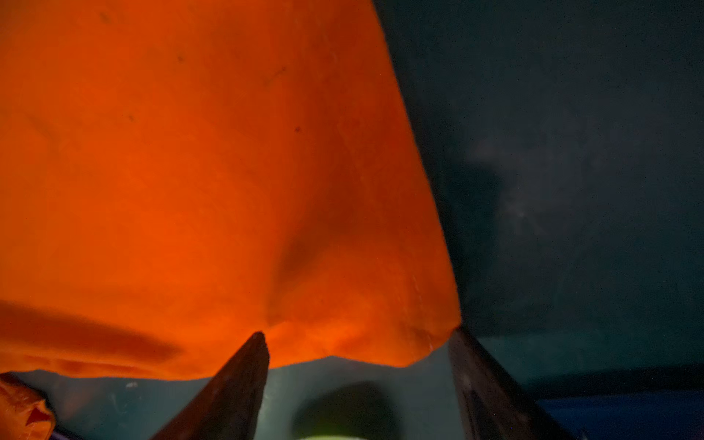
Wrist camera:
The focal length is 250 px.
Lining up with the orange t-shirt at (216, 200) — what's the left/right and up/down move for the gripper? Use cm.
4.6 centimetres to the left / 5.2 centimetres up.

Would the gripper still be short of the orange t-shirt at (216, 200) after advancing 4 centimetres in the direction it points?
No.

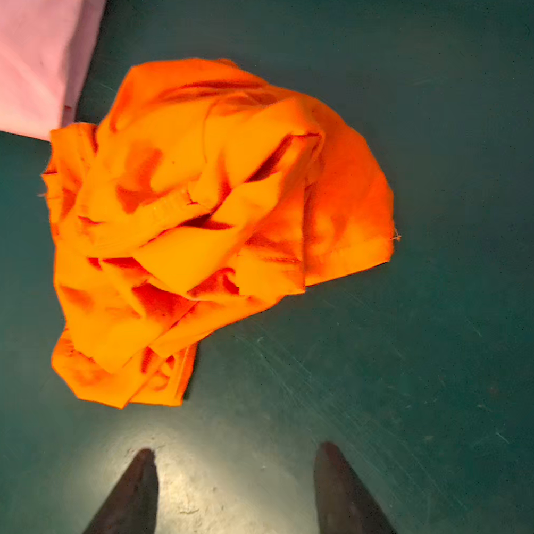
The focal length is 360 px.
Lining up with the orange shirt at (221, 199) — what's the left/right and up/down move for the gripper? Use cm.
0.0 centimetres to the left / 3.4 centimetres up.

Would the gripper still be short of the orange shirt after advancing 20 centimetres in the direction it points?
No.

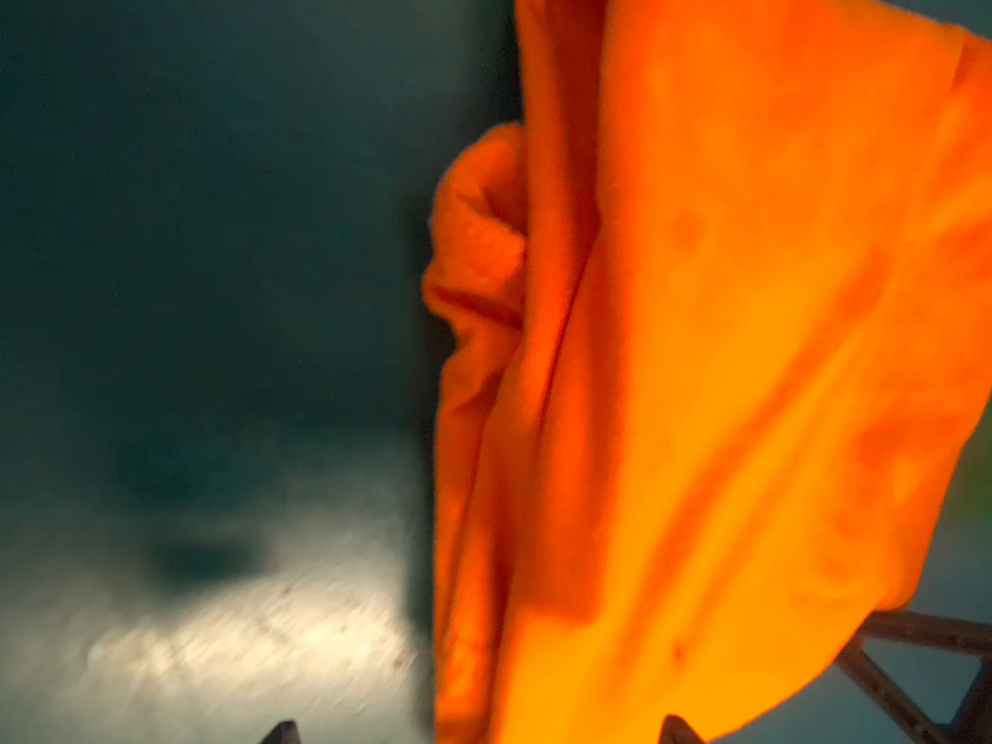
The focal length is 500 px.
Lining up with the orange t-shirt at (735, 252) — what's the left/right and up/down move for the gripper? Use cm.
6.2 centimetres to the right / 6.6 centimetres up.

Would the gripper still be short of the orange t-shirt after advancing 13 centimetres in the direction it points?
No.

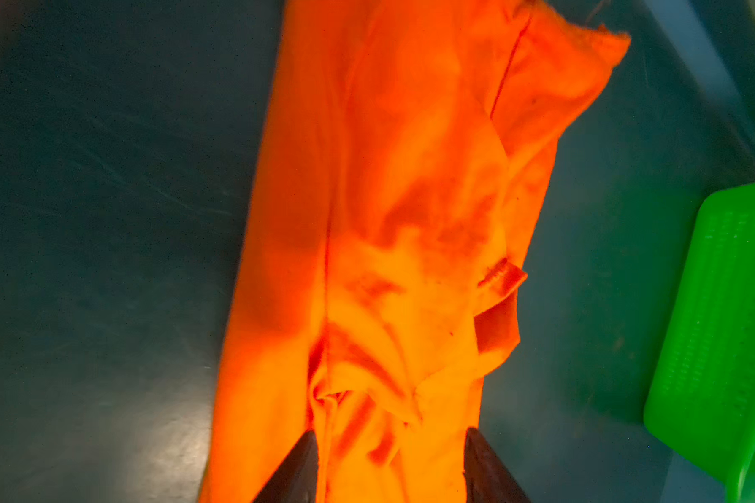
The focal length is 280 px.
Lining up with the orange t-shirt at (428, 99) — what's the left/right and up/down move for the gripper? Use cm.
1.9 centimetres to the right / 9.0 centimetres up.

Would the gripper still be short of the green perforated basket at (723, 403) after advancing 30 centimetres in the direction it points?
No.

